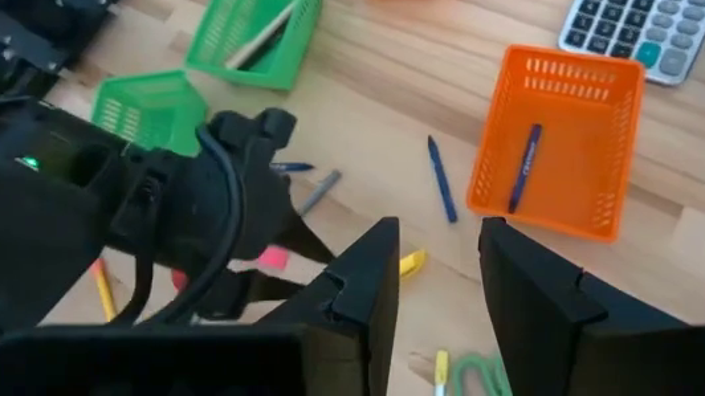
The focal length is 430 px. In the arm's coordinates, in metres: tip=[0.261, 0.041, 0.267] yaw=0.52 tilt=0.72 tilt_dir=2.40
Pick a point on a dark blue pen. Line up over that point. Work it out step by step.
Dark blue pen: pixel (431, 143)
Where the gripper would land: (501, 284)
Offset right in the picture ≈ -0.058 m
Offset up in the picture ≈ 0.134 m
Picture right, in the arm's axes = (cos(yaw), sin(yaw)) = (cos(0.52), sin(0.52)) = (0.868, 0.497)
Picture up, in the arm's axes = (-sin(yaw), cos(yaw)) = (-0.497, 0.868)
Move = offset right × picture right + offset up × picture up = -0.058 × (0.868, 0.497) + 0.134 × (-0.497, 0.868) = (-0.117, 0.087) m
Target = tip + move = (0.261, 0.041) + (-0.117, 0.087) = (0.144, 0.128) m
Distance to move = √((-0.117)² + 0.087²) = 0.146 m
Lined up to begin with (within 0.02 m)? 0.146 ≥ 0.02, so no
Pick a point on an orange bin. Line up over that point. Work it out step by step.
Orange bin: pixel (570, 92)
Where the gripper would land: (501, 284)
Offset right in the picture ≈ 0.075 m
Offset up in the picture ≈ 0.171 m
Picture right, in the arm's axes = (cos(yaw), sin(yaw)) = (cos(0.52), sin(0.52)) = (0.868, 0.497)
Picture up, in the arm's axes = (-sin(yaw), cos(yaw)) = (-0.497, 0.868)
Move = offset right × picture right + offset up × picture up = 0.075 × (0.868, 0.497) + 0.171 × (-0.497, 0.868) = (-0.020, 0.186) m
Target = tip + move = (0.261, 0.041) + (-0.020, 0.186) = (0.241, 0.227) m
Distance to move = √((-0.020)² + 0.186²) = 0.187 m
Lined up to begin with (within 0.02 m)? 0.187 ≥ 0.02, so no
